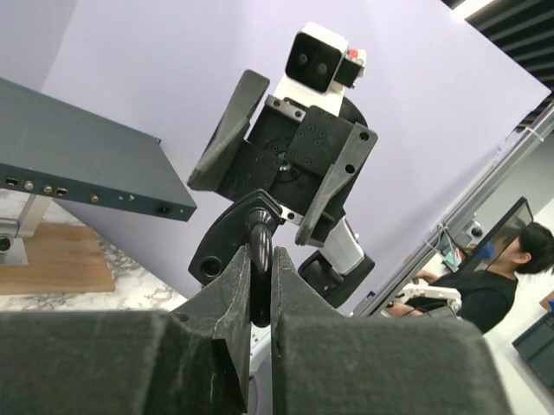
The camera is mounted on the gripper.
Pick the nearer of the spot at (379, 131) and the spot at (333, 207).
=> The spot at (333, 207)
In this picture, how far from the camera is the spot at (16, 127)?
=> 20.8 in
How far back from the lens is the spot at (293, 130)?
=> 11.5 in
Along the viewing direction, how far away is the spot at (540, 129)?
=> 28.8 in
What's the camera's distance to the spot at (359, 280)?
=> 23.5 in
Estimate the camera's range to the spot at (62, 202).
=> 37.1 in
